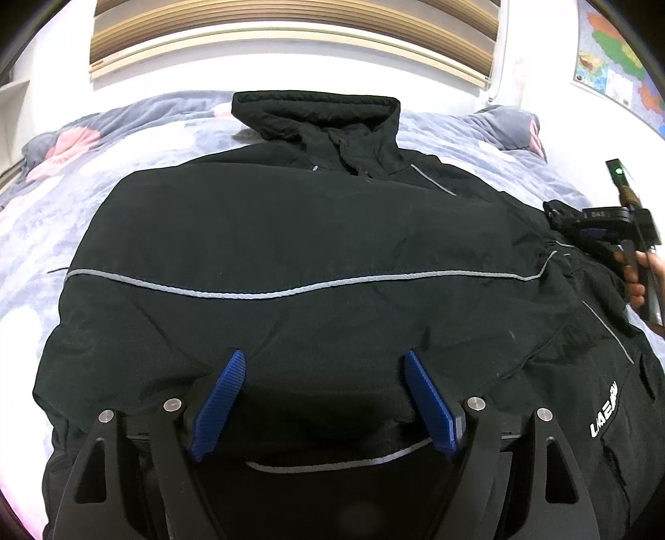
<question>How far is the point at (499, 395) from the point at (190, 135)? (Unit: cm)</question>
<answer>54.4 centimeters</answer>
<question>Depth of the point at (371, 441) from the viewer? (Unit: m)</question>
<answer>0.084 meters</answer>
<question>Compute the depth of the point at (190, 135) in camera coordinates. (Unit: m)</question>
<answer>0.371 meters</answer>
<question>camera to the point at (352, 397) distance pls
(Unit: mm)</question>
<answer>95 millimeters</answer>
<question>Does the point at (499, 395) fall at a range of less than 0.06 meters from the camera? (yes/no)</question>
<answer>no</answer>
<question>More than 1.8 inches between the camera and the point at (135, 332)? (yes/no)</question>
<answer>yes</answer>
